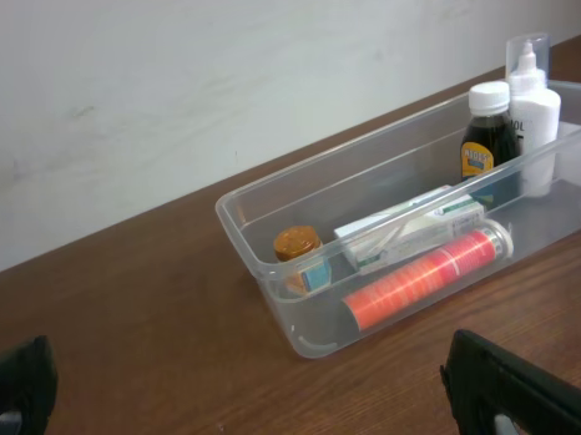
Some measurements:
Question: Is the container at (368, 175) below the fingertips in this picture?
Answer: no

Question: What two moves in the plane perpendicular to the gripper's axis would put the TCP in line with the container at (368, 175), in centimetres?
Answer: right 11.1 centimetres and down 6.7 centimetres

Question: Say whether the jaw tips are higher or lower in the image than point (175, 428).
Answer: higher

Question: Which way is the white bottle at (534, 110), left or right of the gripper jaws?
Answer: right

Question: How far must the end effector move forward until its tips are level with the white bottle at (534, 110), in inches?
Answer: 10.9 inches

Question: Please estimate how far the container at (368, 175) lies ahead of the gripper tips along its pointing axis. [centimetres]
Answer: 29.5 centimetres

